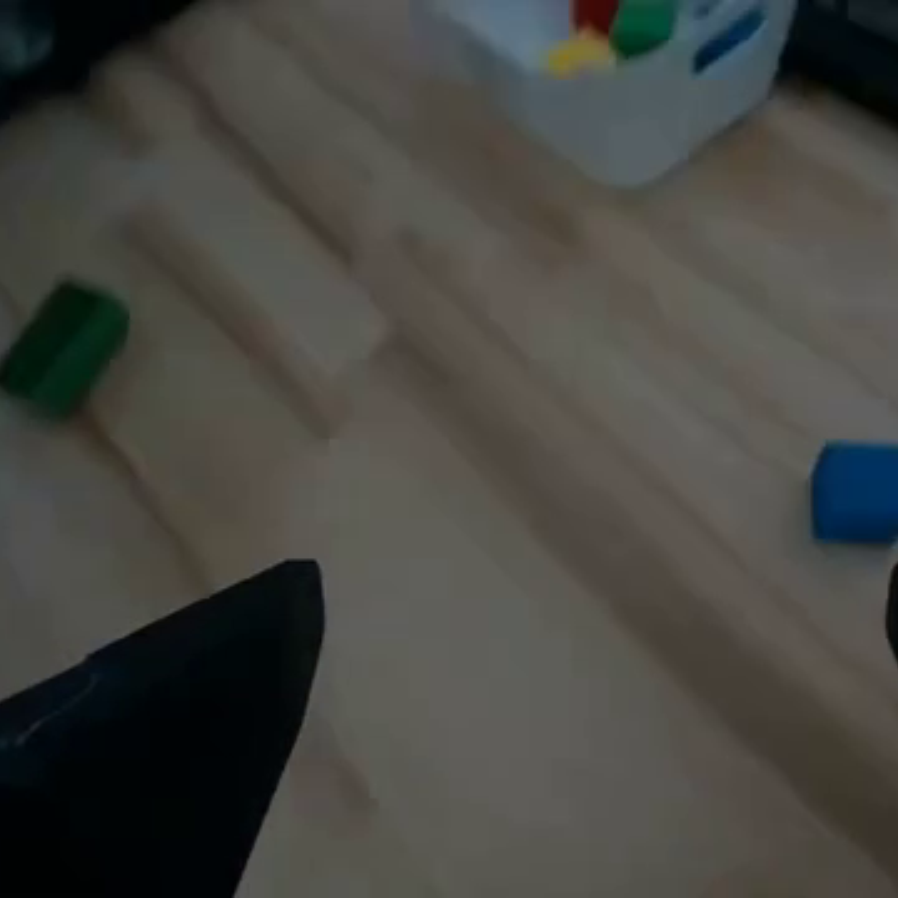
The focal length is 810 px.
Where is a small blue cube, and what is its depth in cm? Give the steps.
Location: (864, 510)
Opposite edges: (863, 442), (863, 542)
Apparent size = 542 - 442 = 100 px
Real size ≈ 3.7 cm
Distance from the camera = focal length * real size / apparent size = 810 * 3.7 / 100 = 30.0 cm
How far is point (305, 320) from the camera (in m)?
0.395
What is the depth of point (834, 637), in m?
0.298
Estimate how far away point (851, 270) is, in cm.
37.0
